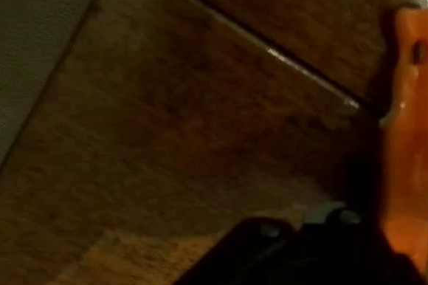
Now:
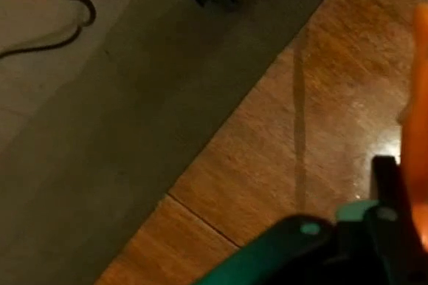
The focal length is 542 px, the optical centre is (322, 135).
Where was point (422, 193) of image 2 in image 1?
moved
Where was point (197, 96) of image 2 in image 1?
out of view
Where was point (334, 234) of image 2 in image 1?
on the gripper
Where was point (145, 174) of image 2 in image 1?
[25, 89]
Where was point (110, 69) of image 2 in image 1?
out of view
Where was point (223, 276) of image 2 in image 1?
on the gripper
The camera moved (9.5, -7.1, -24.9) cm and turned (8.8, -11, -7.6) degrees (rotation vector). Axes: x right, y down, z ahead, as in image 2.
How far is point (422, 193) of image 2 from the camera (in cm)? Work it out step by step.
In image 1: it moved, so can't triangulate
Depth ≈ 15.5 cm
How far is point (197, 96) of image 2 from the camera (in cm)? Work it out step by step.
In image 1: out of view, so can't triangulate
Depth ≈ 113.5 cm
